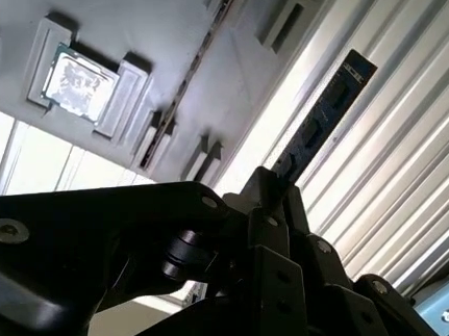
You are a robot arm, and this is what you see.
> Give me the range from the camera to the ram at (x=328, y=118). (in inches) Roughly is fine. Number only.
5
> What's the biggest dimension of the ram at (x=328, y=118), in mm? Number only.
49
